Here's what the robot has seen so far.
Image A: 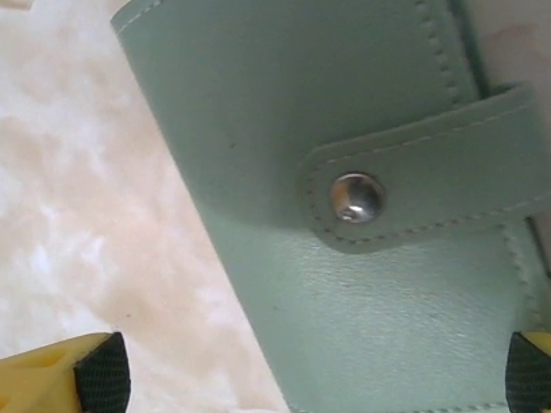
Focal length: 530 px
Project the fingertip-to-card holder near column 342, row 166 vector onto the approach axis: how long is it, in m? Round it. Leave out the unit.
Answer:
0.02
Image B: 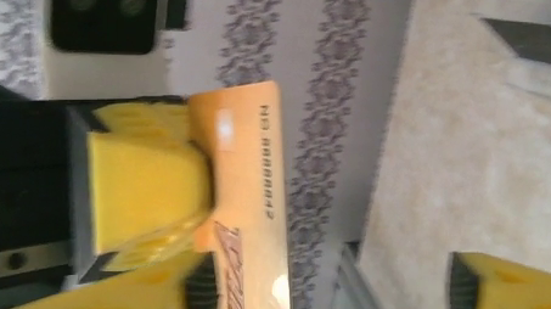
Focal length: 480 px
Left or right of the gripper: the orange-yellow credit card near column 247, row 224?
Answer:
left
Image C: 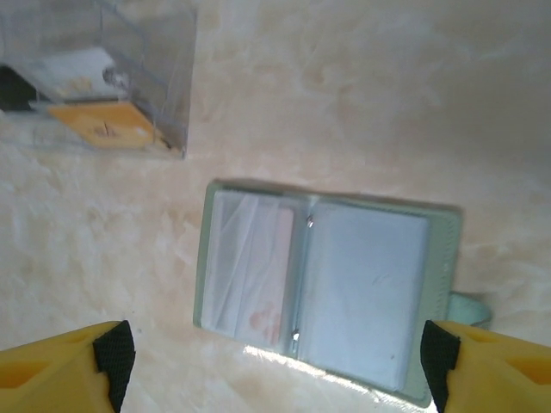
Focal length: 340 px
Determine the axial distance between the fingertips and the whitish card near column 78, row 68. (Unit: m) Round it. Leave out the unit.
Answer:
0.16
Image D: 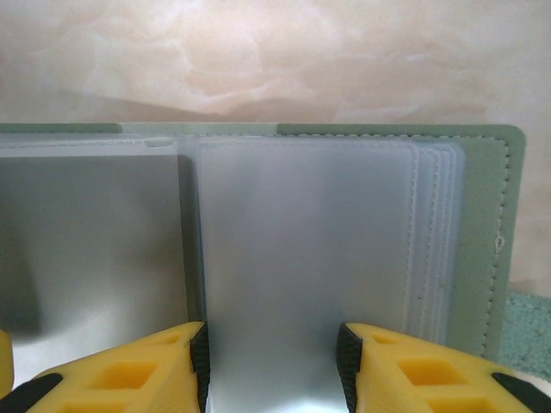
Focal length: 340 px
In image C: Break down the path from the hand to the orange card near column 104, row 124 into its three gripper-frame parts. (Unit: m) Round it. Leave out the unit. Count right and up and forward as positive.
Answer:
(-0.12, +0.02, +0.18)
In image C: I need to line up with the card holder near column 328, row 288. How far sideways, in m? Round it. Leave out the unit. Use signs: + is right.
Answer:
+0.03
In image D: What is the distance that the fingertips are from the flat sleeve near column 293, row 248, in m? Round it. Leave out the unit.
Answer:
0.03
